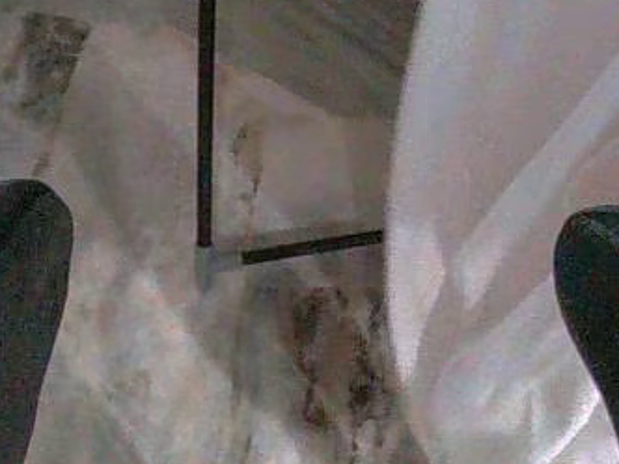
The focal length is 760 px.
Input: From the camera's point of view, which is nearer: pixel (x=116, y=336) or pixel (x=271, y=209)?
[a] pixel (x=271, y=209)
[b] pixel (x=116, y=336)
Output: b
Input: What's the camera's distance to pixel (x=45, y=64)?
[a] 42 in
[b] 69 in
[c] 15 in
[d] 25 in
Output: a
Input: Ranking pixel (x=66, y=243) and pixel (x=237, y=215) by distance from the camera, which comes out farther?
[a] pixel (x=66, y=243)
[b] pixel (x=237, y=215)
Output: b
Input: From pixel (x=271, y=209), how far is pixel (x=66, y=243)?
[a] 24 in
[b] 35 in
[c] 52 in
Output: b
Input: Tell me the distance from the camera to pixel (x=60, y=125).
[a] 39 in
[b] 21 in
Output: a
Input: Depth estimate for pixel (x=155, y=123), please.
[a] 81 in
[b] 41 in
Output: b
